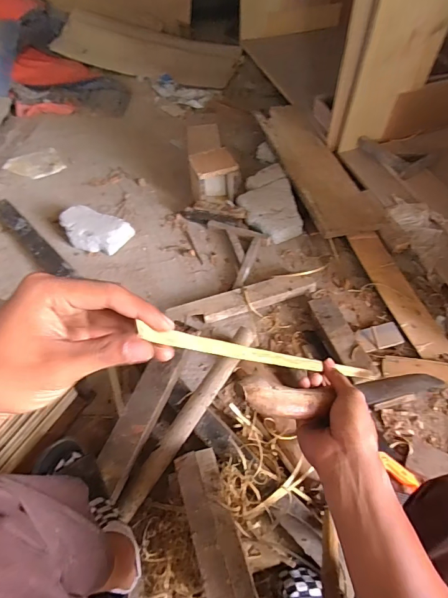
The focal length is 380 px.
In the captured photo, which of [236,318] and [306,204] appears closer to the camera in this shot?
[236,318]

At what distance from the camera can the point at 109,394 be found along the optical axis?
899mm

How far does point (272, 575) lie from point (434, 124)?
144.0 centimetres

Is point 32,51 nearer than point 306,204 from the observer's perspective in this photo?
No

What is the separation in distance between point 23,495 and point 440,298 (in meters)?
1.01

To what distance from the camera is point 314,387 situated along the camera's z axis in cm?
42.6

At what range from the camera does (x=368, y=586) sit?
31.2cm

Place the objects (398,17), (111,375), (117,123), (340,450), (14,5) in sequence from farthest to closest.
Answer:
(14,5)
(117,123)
(398,17)
(111,375)
(340,450)

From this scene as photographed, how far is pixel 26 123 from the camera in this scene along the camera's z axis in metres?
1.57

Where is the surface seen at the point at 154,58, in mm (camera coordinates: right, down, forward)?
(-336, -1163, 1826)

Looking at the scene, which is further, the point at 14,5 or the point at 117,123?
the point at 14,5

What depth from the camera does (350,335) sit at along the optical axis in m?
0.90

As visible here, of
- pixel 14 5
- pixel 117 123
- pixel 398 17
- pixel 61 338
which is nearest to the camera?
pixel 61 338

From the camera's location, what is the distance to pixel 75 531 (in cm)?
44.3

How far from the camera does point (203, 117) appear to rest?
1587 mm

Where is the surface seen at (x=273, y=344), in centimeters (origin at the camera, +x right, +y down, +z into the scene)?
(12.5, 11.4, 95.2)

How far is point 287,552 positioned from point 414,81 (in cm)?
133.5

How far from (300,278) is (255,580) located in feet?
2.20

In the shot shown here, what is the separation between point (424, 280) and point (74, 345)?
3.414 ft

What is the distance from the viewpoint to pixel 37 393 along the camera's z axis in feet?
0.76

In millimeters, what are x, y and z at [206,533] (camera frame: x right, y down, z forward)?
(-30, 406, 654)

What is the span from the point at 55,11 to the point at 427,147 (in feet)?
6.09

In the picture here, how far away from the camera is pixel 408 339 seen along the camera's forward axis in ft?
3.04
